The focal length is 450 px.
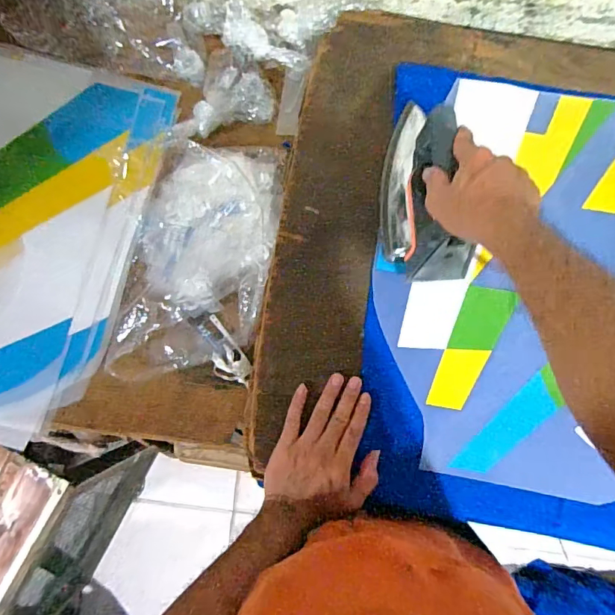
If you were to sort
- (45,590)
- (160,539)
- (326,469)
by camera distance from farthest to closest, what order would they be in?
(160,539), (45,590), (326,469)

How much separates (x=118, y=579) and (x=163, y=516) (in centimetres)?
20.6

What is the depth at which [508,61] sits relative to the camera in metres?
0.624

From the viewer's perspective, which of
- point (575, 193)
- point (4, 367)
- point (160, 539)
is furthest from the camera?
point (160, 539)

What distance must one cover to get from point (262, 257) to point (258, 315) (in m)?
0.081

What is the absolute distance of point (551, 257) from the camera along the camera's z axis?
0.345 meters

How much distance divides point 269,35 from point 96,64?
0.236m

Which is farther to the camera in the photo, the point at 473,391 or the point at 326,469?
the point at 473,391

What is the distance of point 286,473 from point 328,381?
115 millimetres

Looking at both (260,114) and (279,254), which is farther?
(260,114)

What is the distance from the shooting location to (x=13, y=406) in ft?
1.741

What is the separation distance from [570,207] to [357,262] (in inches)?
10.98

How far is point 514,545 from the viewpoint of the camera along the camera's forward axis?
1318mm

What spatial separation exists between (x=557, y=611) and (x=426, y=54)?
1.335m

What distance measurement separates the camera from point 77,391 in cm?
55.2

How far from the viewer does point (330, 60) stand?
0.600m

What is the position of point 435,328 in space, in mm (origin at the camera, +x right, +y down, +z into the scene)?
(153, 26, 552)

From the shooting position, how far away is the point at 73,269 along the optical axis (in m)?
0.572

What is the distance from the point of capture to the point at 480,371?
547 millimetres

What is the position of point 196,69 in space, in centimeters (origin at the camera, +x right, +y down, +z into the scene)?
(-15.4, -32.9, 63.1)

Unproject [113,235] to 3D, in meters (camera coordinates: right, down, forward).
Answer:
(-0.251, -0.093, 0.574)

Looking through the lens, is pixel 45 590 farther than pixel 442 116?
Yes

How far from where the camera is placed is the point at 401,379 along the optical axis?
1.766ft
